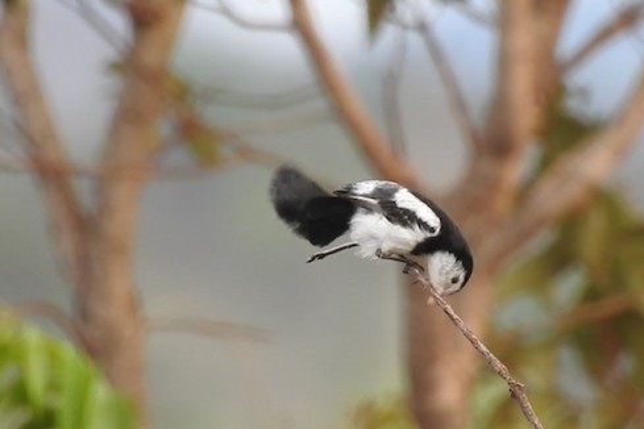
1. How far is the spot at pixel <350, 236> from where the picture was taken, in millimeters?
It's roughly 1166 millimeters from the lens.
2. What's the camera's distance to the black and white bird at <375, 224>, in millimeters?
Depth: 1170 millimeters.
3. Could you work out the distance between the black and white bird at <375, 224> and the spot at pixel <410, 225>, in millimeters?
It comes to 20 millimeters.
4. the camera and the spot at pixel <443, 252> less than 2000 millimeters apart? Answer yes or no.
yes
5. What's the depth of the spot at pixel <410, 225> in this frame, in millimeters?
Depth: 1180 millimeters.
